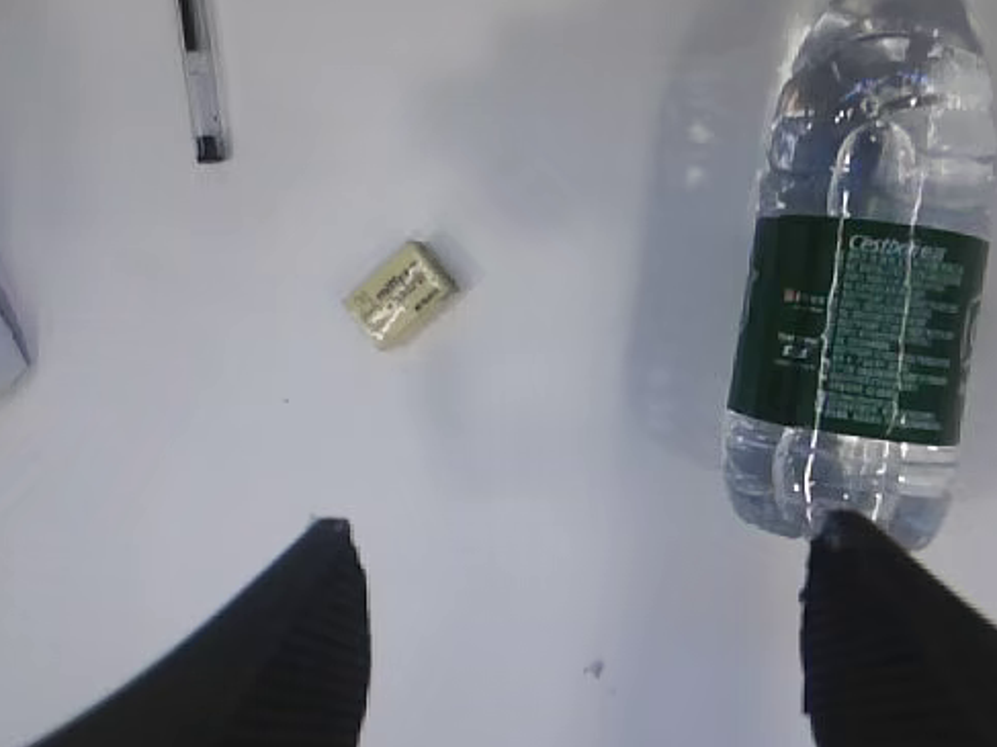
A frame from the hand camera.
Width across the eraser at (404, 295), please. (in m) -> 0.034 metres
